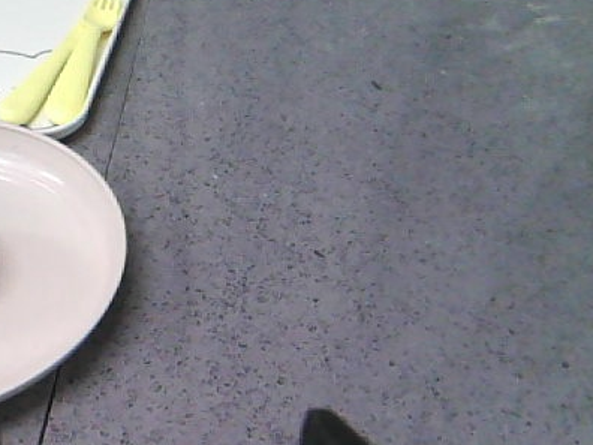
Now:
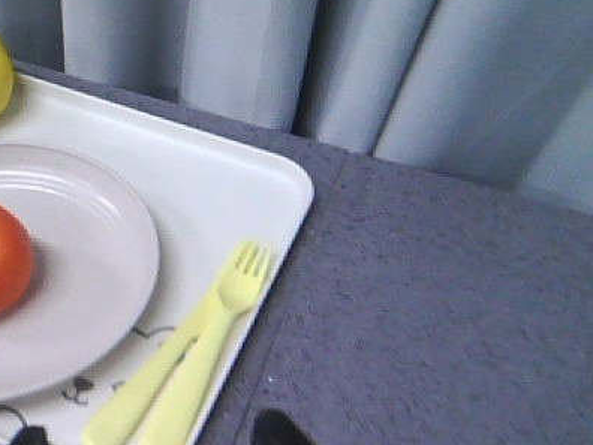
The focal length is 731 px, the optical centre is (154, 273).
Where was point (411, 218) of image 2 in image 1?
out of view
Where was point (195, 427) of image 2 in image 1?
[83, 94]
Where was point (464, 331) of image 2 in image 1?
[275, 28]
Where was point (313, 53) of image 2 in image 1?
out of view
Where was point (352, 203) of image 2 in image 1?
out of view
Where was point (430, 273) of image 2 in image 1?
[243, 1]
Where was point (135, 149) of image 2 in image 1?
out of view
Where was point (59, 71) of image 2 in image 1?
out of view
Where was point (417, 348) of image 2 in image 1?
[242, 40]
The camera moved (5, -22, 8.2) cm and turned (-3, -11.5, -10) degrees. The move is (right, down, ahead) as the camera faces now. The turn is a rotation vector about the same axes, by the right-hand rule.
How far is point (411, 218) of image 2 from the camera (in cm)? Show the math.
Match in image 1: out of view, so can't triangulate
Depth ~ 49.5 cm
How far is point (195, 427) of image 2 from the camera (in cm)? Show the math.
Match in image 1: (83, 94)
Lens distortion: small
Corrected for the turn = (83, 94) rotated by (3, 11.5, 10) degrees = (266, 55)
Parallax in y = 55 - 427 = -372 px
Pixels from centre = 55 - 273 = -218 px
Depth = (focal length * move down - pixels from centre * move ahead) / parallax = (731 * (-22) - (-218) * 8.2) / (-372) = (-16082 - (-1787.6)) / (-372) = -14294.4 / (-372) = 38.4 cm
